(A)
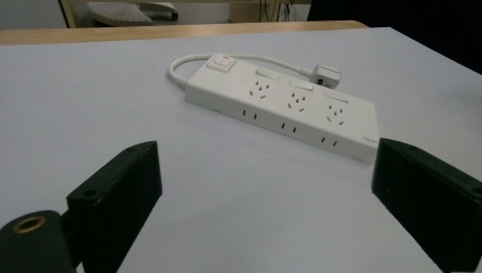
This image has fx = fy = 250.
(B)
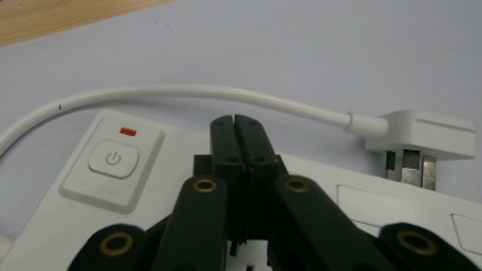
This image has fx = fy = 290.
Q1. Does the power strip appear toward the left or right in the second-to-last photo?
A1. Right.

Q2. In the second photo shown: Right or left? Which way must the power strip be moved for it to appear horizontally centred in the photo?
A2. Right.

